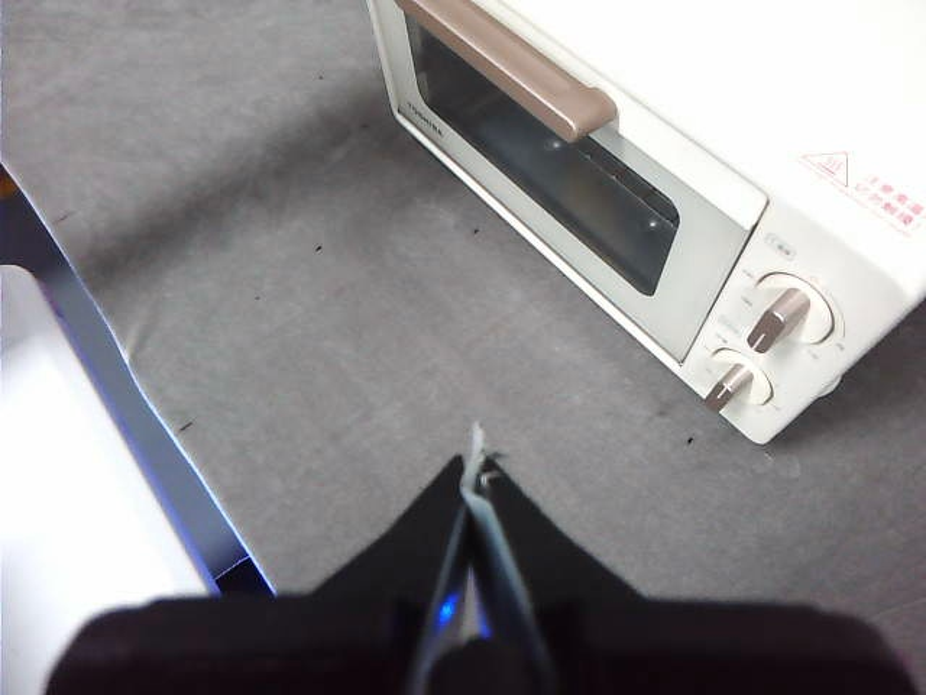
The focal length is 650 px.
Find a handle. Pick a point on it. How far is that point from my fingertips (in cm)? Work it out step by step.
Where the fingertips would meet: pixel (473, 471), depth ≈ 13.4 cm
Handle: pixel (573, 109), depth ≈ 28.7 cm
Forward = object depth − fingertip depth = 28.7 − 13.4 = 15.3 cm
Right of the fingertips ≈ 4.4 cm
Down from the fingertips ≈ -12.9 cm
Straight-line distance = √(forward² + right² + down²) = √(15.3² + 4.4² + (-12.9)²) = 20.5 cm
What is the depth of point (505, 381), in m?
0.436
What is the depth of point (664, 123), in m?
0.276
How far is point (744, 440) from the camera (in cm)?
41.1
